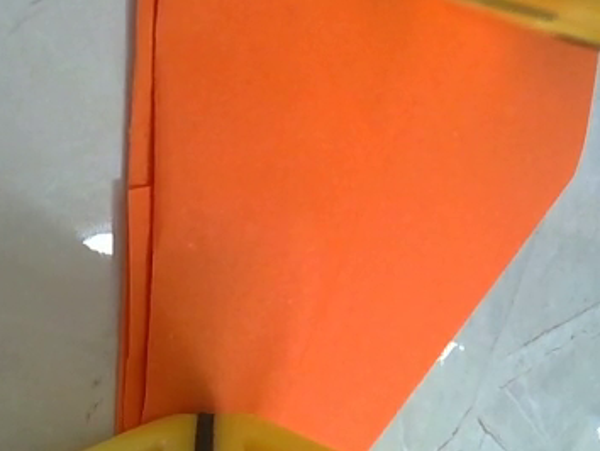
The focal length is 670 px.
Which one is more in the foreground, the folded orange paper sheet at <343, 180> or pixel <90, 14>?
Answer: Pixel <90, 14>.
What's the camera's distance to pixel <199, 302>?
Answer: Approx. 8.5 centimetres.
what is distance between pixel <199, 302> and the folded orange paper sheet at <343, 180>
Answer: Approx. 2.7 centimetres.
